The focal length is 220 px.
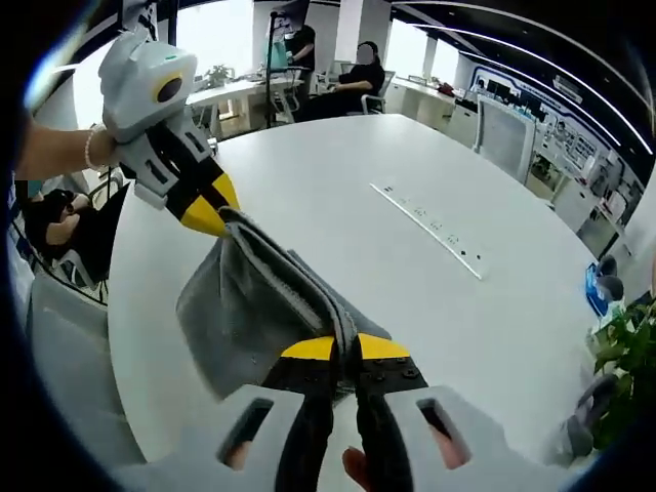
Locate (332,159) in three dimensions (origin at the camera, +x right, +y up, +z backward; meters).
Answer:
(-0.016, 0.200, -0.508)

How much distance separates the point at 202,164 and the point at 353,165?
388 millimetres

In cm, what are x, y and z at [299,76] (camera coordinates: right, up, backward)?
(-42.3, 177.3, -181.8)

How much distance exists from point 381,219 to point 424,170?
0.258m

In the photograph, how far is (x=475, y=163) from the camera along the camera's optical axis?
0.623 meters

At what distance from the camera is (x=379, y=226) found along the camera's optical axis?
35.7 cm

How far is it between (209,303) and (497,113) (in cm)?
121.7

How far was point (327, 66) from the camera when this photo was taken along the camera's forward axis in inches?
118.46

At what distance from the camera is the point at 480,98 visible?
752 mm

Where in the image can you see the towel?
(246, 317)

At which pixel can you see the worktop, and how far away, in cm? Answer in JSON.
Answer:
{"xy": [409, 265], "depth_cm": 30.4}

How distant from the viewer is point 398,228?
1.173 ft

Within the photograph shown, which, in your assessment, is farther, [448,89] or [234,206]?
[448,89]

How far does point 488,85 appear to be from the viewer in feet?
11.279

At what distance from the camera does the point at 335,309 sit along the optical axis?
0.407ft

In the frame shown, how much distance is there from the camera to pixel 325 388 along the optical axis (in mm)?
63

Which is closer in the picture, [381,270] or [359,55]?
[381,270]

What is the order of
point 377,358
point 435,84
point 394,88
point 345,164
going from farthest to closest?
point 435,84 > point 394,88 > point 345,164 > point 377,358

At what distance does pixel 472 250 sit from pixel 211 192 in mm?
393
